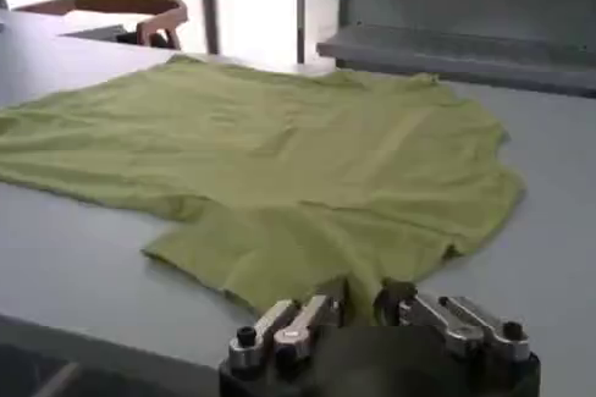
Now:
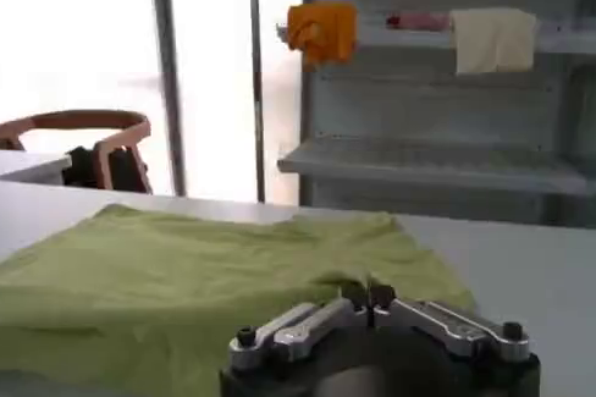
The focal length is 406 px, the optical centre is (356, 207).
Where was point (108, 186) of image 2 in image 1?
hidden
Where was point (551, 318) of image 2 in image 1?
[574, 153]
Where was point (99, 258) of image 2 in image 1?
[172, 90]
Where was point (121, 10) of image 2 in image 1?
out of view
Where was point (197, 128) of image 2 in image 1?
[233, 16]
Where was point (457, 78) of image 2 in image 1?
out of view
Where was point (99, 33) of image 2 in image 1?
out of view
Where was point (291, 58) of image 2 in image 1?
out of view
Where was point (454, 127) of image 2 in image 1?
[498, 21]
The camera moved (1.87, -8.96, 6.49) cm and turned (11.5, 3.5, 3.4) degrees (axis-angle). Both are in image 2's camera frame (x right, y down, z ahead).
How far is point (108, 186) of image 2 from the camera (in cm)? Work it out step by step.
Match in image 1: hidden, so can't triangulate
Estimated depth ≈ 152.2 cm
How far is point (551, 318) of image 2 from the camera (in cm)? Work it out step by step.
Match in image 1: (574, 153)
Lens distortion: small
Without the rotation = (574, 153) rotated by (-11.5, -3.5, -3.4) degrees = (540, 224)
Shift in y = 224 - 318 = -94 px
Pixels from centre = 224 - 207 = 17 px
Depth = (focal length × move down - pixels from centre × move ahead) / shift = (406 × (-8.96) - 17 × 6.49) / (-94) = (-3637.76 - 110.33) / (-94) = -3748.09 / (-94) = 39.9 cm
